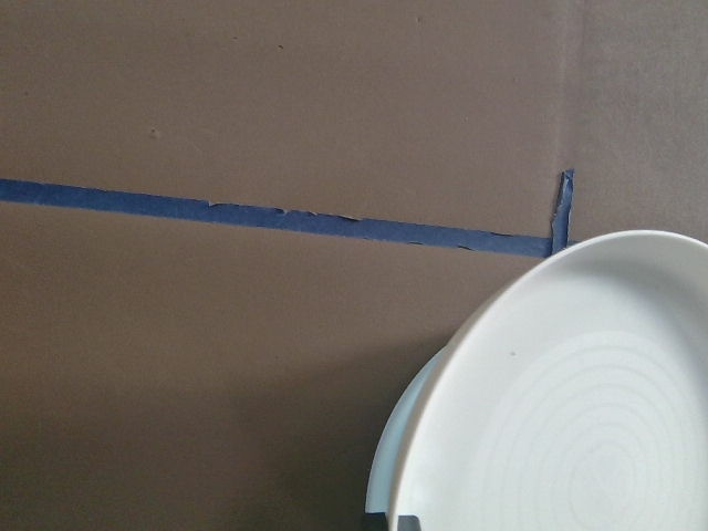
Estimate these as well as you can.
Prompt: Which one is closer up, the top plate at <575, 409> or point <357, 77>?
Response: top plate at <575, 409>

Prompt: Taking depth into account, what's the distance between point <186, 491> and the top plate at <575, 409> (mm)? No need to be exact.
Response: 162

Prompt: Could you check if point <186, 491> is closer to the camera than 100 mm? Write 1 for yes and 0 for no.
Response: 0

Prompt: Any idea how far point <427, 146> is from point <17, 218> (mm)? No need to be exact.
Response: 184

Prompt: how far apart point <573, 149> and point <613, 202>
Report lengths in mm. No need to be exact.
Response: 32

Prompt: At what distance from the camera does point <573, 149> appear (mm)? No need to be exact.
Response: 253

